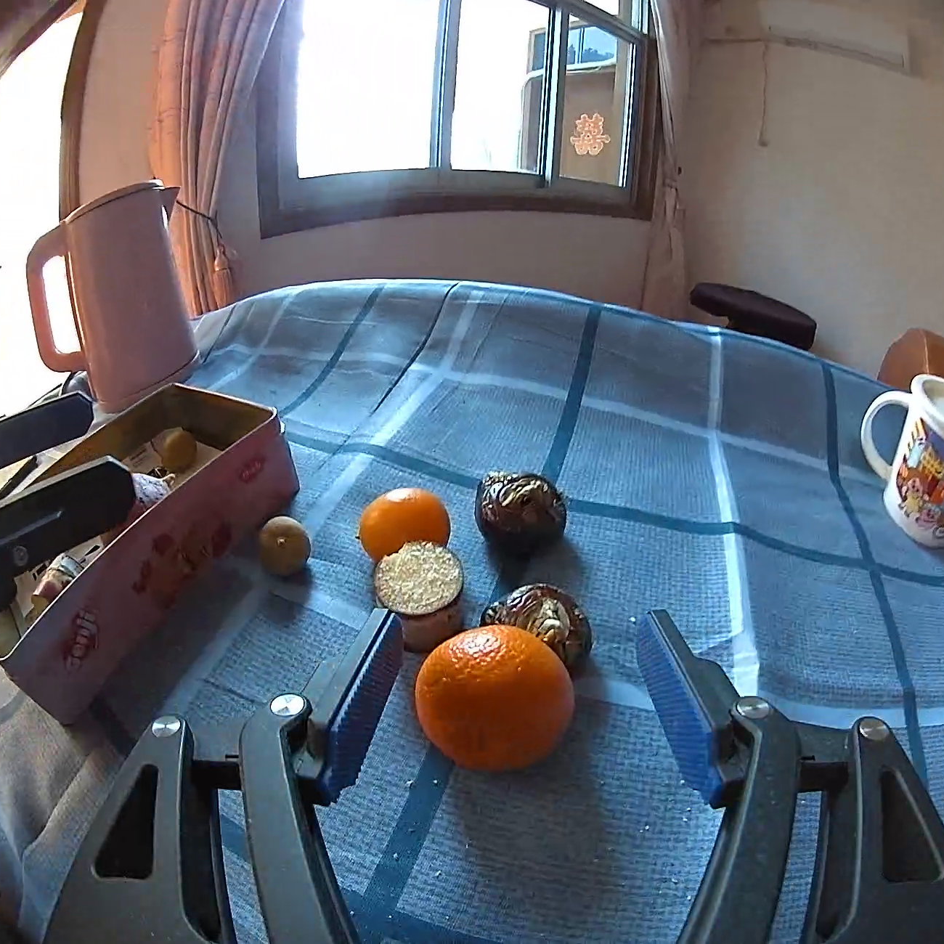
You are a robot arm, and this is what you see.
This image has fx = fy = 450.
Input: To drag a selection box from the center of the dark wrinkled fruit seen at [521, 513] to the center of the large orange seen at [494, 693] in top-origin pixel coordinates, would the y displacement be negative or positive? Return JSON.
Output: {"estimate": "positive"}
Input: Reading the picture as a north-up map, is the large orange seen at [494, 693] further south than the dark wrinkled fruit seen at [521, 513]? Return JSON.
Output: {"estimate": "yes"}
